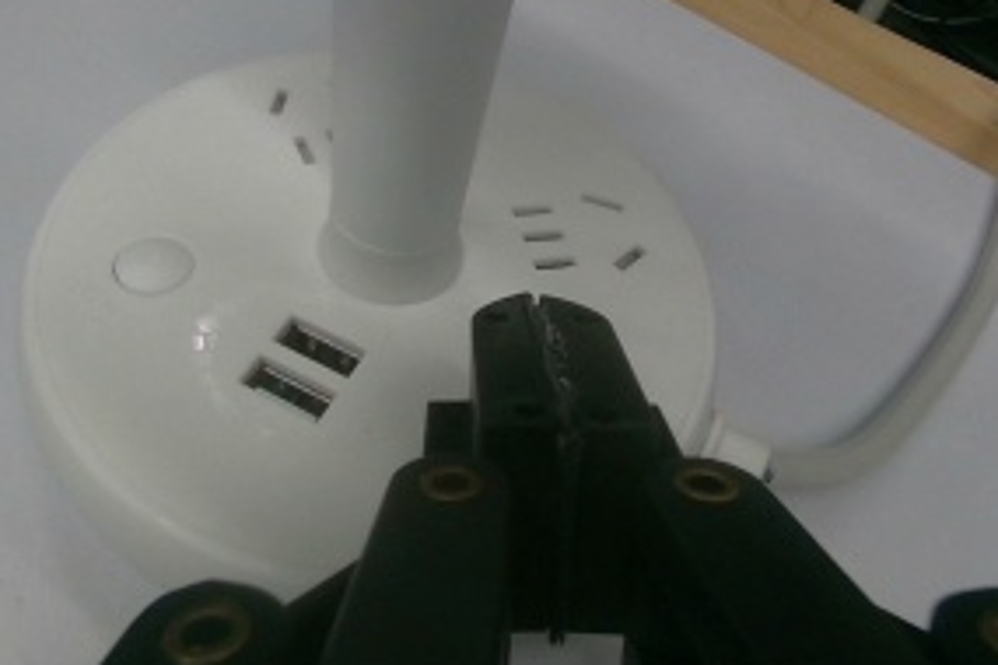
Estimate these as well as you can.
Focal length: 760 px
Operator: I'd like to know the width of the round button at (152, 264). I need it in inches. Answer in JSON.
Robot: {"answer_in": 0.5}
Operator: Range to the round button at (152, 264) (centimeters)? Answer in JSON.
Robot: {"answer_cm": 12.1}
